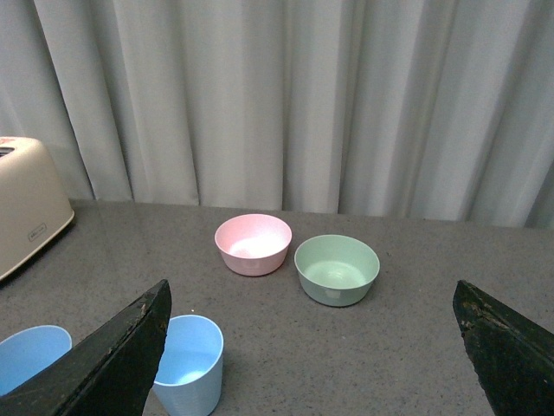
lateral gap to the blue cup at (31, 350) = Left: 10 inches
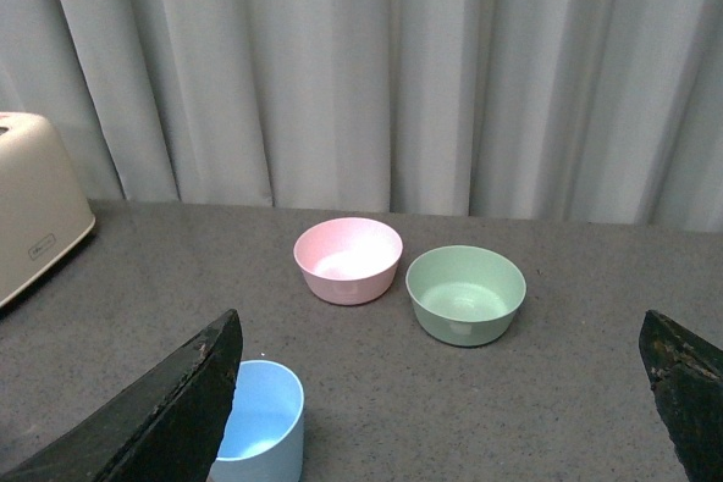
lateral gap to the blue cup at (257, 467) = Left: 4 inches
